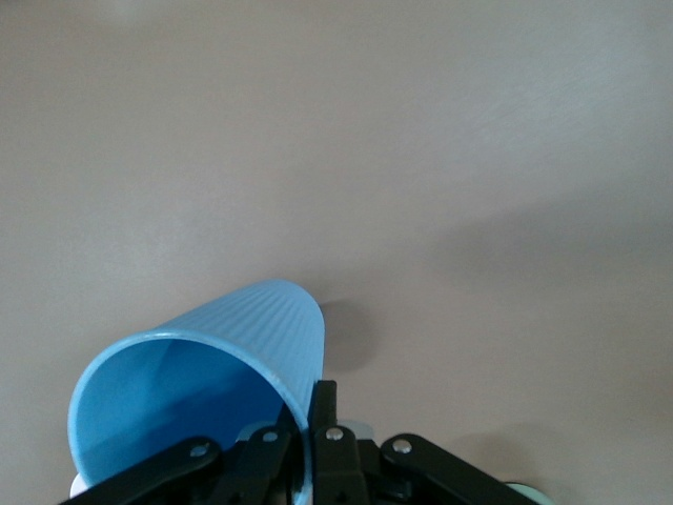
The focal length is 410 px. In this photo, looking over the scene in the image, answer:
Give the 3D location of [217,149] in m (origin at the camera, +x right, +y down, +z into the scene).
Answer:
(-0.139, -0.119, 0.462)

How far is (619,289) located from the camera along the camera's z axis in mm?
415

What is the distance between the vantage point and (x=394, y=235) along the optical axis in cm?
44.6

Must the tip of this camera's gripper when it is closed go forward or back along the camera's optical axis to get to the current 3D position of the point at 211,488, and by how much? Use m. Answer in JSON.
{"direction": "back", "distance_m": 0.059}

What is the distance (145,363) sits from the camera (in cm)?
16.8

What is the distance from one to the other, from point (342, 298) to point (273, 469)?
14.42 inches

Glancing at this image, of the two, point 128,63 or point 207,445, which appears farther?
point 128,63

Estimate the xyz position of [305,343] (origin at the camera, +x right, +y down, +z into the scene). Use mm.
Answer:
(-14, 36, 164)

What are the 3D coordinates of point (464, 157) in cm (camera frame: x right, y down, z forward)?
(13.0, -10.1, 42.2)

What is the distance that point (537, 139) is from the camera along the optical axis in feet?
1.336

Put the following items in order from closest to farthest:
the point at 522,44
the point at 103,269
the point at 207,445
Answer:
the point at 207,445 → the point at 522,44 → the point at 103,269

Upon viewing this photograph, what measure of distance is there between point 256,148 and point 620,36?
377 mm

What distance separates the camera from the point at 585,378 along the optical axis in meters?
0.434

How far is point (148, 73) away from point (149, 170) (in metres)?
0.110

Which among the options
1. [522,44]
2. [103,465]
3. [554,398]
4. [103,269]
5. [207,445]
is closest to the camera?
[207,445]

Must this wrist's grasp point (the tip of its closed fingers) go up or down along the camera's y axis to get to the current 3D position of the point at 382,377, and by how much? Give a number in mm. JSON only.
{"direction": "down", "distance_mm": 83}

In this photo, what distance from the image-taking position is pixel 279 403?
0.212m

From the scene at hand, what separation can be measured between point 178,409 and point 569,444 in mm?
446

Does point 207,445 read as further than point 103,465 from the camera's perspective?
No

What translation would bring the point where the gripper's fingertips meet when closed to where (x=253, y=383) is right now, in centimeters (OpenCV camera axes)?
(-3.5, 1.0, 5.4)

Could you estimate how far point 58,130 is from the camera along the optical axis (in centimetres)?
48.7

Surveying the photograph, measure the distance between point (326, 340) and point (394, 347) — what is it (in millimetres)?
79

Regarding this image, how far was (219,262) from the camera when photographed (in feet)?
1.581

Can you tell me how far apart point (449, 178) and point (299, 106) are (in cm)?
17.9

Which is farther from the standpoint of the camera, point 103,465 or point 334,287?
point 334,287

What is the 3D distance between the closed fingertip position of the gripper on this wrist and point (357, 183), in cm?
31.3

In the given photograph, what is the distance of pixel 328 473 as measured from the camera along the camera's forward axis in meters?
0.094
